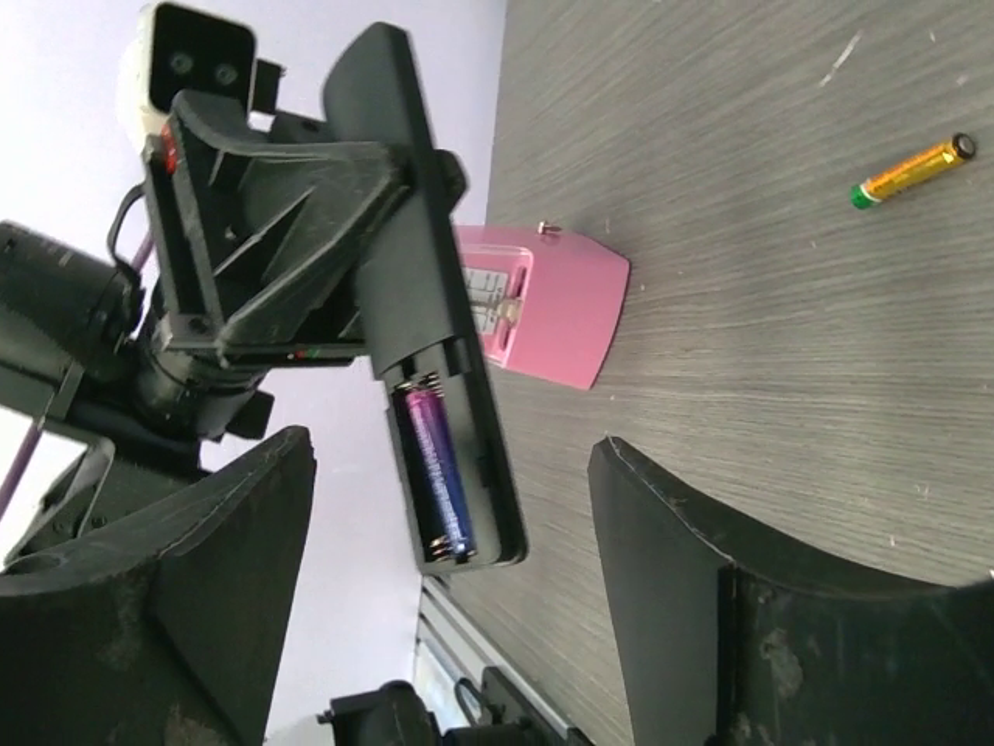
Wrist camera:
What's the sideways correction so the jaws line up with the orange-yellow battery?
[A] 17.3 cm to the right [B] 17.3 cm to the left
Answer:
A
Still short of the orange-yellow battery after the jaws advance 9.3 cm straight ahead?
[A] No [B] Yes
Answer:
B
